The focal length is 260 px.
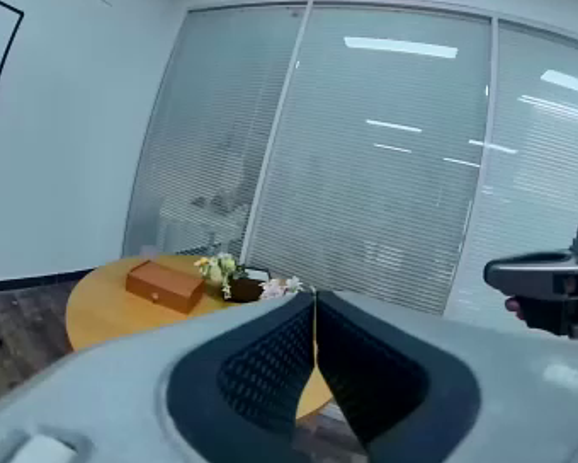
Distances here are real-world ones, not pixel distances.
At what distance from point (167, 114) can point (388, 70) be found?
1.611m

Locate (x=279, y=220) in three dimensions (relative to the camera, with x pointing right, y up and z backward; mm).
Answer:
(-54, 61, -1468)

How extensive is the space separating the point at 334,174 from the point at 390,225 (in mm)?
396

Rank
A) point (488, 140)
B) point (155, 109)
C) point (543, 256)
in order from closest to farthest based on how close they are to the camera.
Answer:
1. point (543, 256)
2. point (488, 140)
3. point (155, 109)

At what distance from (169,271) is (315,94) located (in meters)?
1.156

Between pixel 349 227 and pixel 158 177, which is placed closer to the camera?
pixel 349 227

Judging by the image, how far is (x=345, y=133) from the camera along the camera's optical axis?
1.265 m

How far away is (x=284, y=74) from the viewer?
1353mm

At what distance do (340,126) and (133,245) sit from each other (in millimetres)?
1857

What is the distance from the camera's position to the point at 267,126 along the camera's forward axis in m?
1.434

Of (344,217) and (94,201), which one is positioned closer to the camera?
(344,217)

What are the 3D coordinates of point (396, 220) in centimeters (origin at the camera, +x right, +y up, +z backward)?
(53.8, 4.1, -122.6)

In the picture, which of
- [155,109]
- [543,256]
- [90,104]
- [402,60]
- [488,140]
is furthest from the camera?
[155,109]

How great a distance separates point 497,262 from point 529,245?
1.229 meters

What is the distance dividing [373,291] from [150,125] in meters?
1.989

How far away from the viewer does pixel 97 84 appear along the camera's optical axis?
1482 millimetres

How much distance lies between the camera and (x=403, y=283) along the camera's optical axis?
1253mm

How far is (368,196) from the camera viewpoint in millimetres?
1265

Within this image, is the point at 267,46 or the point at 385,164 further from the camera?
the point at 267,46

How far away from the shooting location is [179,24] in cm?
164.3

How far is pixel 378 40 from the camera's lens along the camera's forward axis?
1.119 metres

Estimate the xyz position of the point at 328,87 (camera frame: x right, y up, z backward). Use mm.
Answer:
(215, 797, -1264)

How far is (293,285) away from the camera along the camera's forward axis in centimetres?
97.7
